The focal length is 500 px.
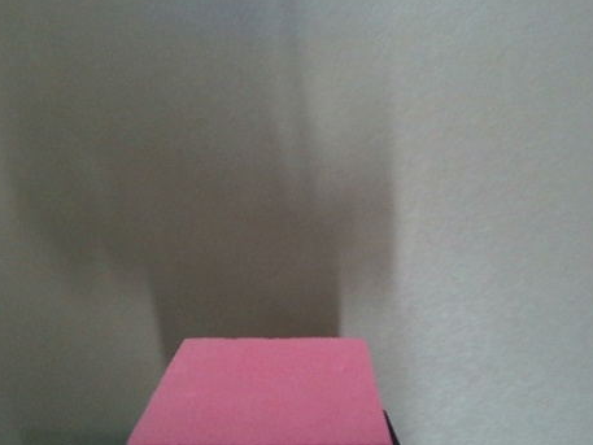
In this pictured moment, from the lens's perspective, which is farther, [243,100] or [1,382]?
[1,382]

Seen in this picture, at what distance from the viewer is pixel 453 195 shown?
18.8cm

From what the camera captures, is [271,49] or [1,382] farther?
[1,382]

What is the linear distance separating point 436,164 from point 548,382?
9.8 cm

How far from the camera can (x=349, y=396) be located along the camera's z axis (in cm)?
12.7

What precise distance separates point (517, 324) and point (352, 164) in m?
0.090

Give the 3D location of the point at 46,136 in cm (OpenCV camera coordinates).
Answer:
(-9.7, -3.3, 19.8)

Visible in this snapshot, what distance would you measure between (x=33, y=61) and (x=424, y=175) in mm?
153

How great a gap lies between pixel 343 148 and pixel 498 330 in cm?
9.3

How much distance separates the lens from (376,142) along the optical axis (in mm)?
187

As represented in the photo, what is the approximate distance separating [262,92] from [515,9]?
0.092 m

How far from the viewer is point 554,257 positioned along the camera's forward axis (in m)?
0.187

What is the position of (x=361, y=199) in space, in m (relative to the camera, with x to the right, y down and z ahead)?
(0.024, -0.009, 0.191)

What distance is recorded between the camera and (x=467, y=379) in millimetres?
196

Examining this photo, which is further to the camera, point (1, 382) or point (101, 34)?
point (1, 382)

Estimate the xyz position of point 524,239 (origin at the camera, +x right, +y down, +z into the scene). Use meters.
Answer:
(0.086, 0.006, 0.187)

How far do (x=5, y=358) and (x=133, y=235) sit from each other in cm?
8.2

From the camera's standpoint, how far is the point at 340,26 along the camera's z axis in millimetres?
183

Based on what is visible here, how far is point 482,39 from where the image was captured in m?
0.179

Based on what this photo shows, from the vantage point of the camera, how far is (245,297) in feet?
0.657

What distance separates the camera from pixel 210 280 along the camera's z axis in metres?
0.200
